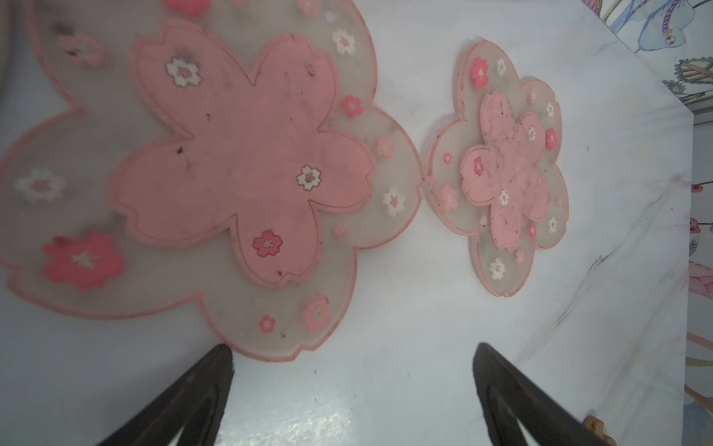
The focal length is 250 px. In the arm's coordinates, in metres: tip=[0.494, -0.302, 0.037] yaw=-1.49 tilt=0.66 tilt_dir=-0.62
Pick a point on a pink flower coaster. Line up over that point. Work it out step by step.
Pink flower coaster: pixel (498, 191)
Where the gripper would land: (326, 335)
Error right in the picture ~ 0.123 m
Error up in the picture ~ 0.069 m
Picture right, in the arm's axes = (cos(yaw), sin(yaw)) = (cos(-1.49), sin(-1.49)) = (0.081, -0.997)
Picture up, in the arm's axes = (-sin(yaw), cos(yaw)) = (0.997, 0.081)
Move = error right * picture right + error up * picture up = 0.123 * (0.081, -0.997) + 0.069 * (0.997, 0.081) = (0.079, -0.117) m
New position = tip + move = (0.494, -0.302) + (0.079, -0.117) = (0.573, -0.419) m
Length of the move = sqrt(0.079**2 + (-0.117)**2) = 0.141 m
Lined up before the move (within 0.02 m)? 0.141 >= 0.02, so no
